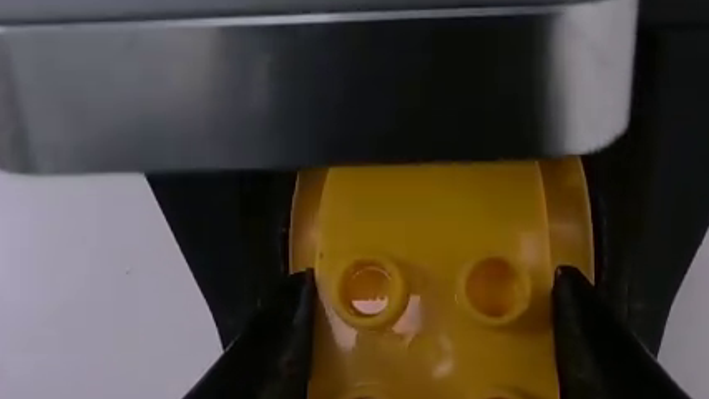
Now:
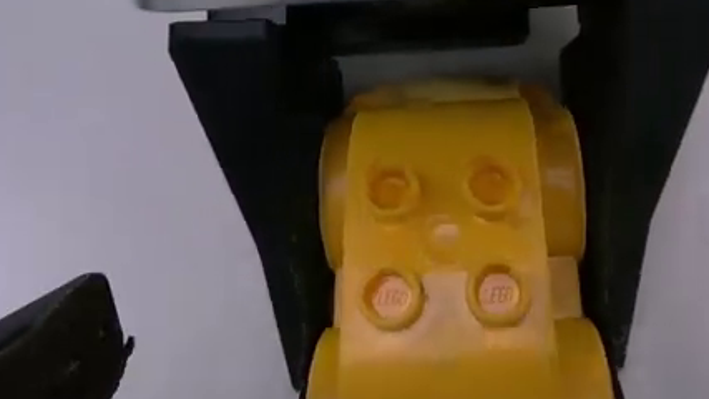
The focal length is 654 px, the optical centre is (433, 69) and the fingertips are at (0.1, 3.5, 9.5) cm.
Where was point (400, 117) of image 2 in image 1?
[383, 176]
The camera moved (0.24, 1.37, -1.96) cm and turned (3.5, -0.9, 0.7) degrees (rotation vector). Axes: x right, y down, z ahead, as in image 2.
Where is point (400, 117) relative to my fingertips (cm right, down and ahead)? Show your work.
In image 1: (383, 176)
Lens distortion: small
With the camera's turn undone = (383, 176) rotated by (-3.5, 0.9, -0.7) degrees = (394, 218)
Shift in y = 218 − 117 = 101 px
Pixels from centre = 218 − 69 = 149 px
Depth = (focal length × move down − pixels from centre × move ahead) ÷ shift = (654 × 1.37 − 149 × (-1.96)) ÷ 101 = (895.98 − (-292.04)) ÷ 101 = 1188.02 ÷ 101 = 11.8 cm
Right of the camera = (x − centre x) × depth ÷ focal length = (400 − 433) × 11.8 ÷ 654 = -0.6 cm
Down from the camera = (y − centre y) × depth ÷ focal length = (117 − 69) × 11.8 ÷ 654 = 0.9 cm
From the fingertips = (right, down, depth) − fingertips = (-0.6, 0.9, 11.8) − (0.1, 3.5, 9.5) = (-0.7, -2.6, 2.3) cm
If I closed now, would that point be between the fingertips? no
